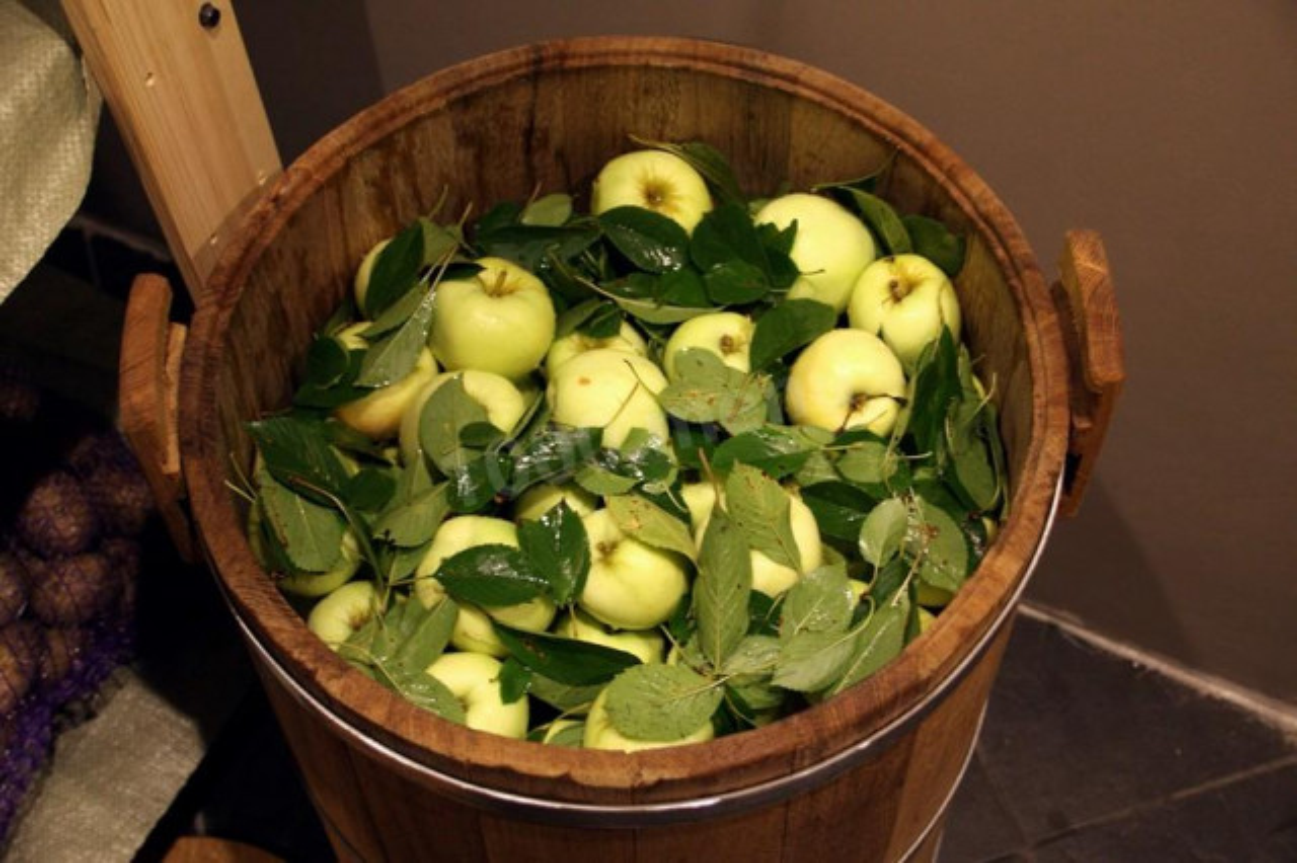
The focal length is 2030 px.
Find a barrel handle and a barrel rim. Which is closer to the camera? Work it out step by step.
Barrel handle: at (1087, 355), depth ~ 107.8 cm
Barrel rim: at (673, 760), depth ~ 94.9 cm
Compare the depths: 94.9 < 107.8
Closer: barrel rim
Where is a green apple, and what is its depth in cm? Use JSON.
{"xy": [477, 616], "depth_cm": 111.1}
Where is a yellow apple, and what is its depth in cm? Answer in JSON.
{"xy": [493, 321], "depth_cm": 118.7}
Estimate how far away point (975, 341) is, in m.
1.210
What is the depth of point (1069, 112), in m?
1.348
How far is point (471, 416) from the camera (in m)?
1.156
